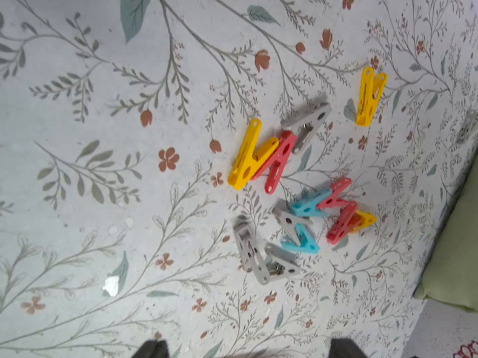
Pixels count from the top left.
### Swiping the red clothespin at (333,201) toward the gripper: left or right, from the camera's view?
Left.

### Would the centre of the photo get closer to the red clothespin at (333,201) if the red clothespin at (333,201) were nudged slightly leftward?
Yes.

